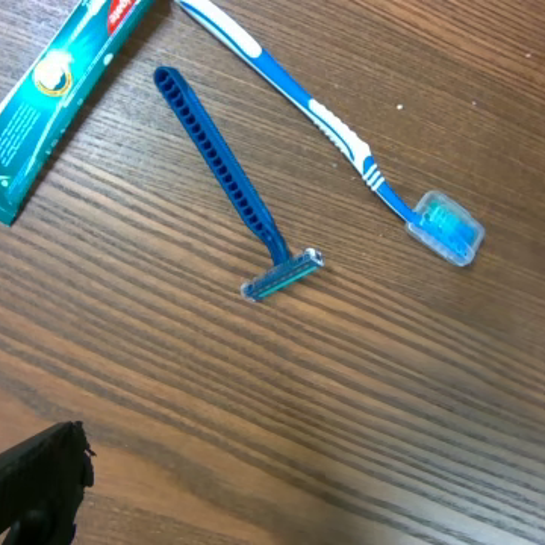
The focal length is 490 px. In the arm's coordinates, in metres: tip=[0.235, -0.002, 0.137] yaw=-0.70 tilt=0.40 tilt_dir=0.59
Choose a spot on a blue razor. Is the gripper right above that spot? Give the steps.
Blue razor: pixel (292, 267)
Spot straight below the gripper: (290, 319)
Gap right in the picture ~ 0.000 m
Gap up in the picture ~ 0.026 m
Picture right, in the arm's axes = (cos(yaw), sin(yaw)) = (cos(-0.70), sin(-0.70)) = (0.765, -0.644)
Picture up, in the arm's axes = (-sin(yaw), cos(yaw)) = (0.644, 0.765)
Move = gap right * picture right + gap up * picture up = 0.000 * (0.765, -0.644) + 0.026 * (0.644, 0.765) = (0.017, 0.020) m
New position = tip + move = (0.235, -0.002) + (0.017, 0.020) = (0.252, 0.018) m
Distance to move = sqrt(0.017**2 + 0.020**2) = 0.026 m
Lined up (within 0.02 m)? 0.026 >= 0.02, so no
